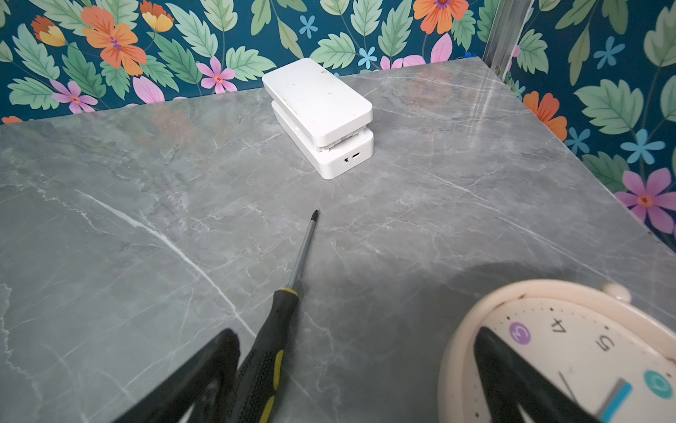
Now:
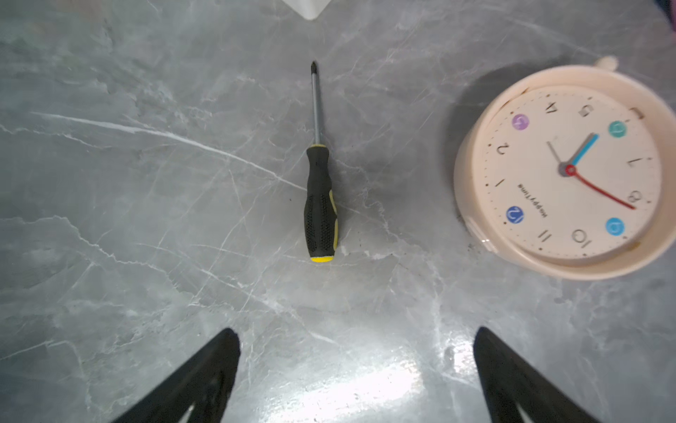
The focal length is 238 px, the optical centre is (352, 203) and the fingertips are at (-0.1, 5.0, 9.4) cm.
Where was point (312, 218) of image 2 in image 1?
[238, 386]
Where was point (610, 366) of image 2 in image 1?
out of view
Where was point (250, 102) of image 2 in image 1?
[248, 228]
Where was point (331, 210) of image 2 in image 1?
[269, 382]
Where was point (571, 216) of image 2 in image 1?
out of view
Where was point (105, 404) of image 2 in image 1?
out of view
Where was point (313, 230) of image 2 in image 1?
[232, 405]
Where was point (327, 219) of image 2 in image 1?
[258, 394]
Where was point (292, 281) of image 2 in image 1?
out of view
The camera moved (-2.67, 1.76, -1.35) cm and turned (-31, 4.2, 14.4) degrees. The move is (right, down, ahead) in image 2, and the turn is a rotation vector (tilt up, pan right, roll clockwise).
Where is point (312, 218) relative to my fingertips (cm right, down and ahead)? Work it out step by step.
In image 1: (238, 386)
Lens distortion: small, but non-square pixels can throw off triangulation
Depth ~ 16.6 cm
Right of the camera = (x - centre x) * depth / focal length = (312 - 352) * 16.6 / 238 = -2.8 cm
Down from the camera = (y - centre y) * depth / focal length = (218 - 203) * 16.6 / 238 = 1.0 cm
From the fingertips = (right, down, depth) - fingertips = (-2.8, 1.0, 16.6) - (-0.1, 5.0, 9.4) = (-2.7, -4.0, 7.2) cm
Would closing now pinch that exact spot? no
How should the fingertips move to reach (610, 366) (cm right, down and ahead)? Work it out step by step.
In image 1: out of view, so can't triangulate
Depth ~ 15.8 cm
Right of the camera ~ 17.2 cm
Down from the camera ~ 10.2 cm
From the fingertips = (right, down, depth) - fingertips = (17.2, 10.2, 15.8) - (-0.1, 5.0, 9.4) = (17.3, 5.2, 6.4) cm
Would closing now pinch that exact spot? no
